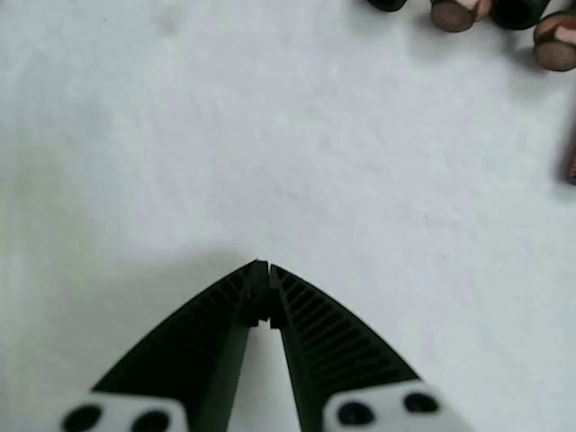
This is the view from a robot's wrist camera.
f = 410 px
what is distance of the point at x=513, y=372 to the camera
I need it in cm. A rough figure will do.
The point at x=513, y=372 sits about 13 cm away.
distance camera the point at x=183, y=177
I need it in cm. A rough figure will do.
Approximately 15 cm.
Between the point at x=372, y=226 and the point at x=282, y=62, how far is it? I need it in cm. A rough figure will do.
approx 7 cm
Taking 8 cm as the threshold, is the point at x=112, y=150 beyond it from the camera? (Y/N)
Y.
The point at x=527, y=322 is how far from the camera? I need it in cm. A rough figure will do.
Depth: 13 cm.
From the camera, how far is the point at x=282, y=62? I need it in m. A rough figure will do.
About 0.15 m.
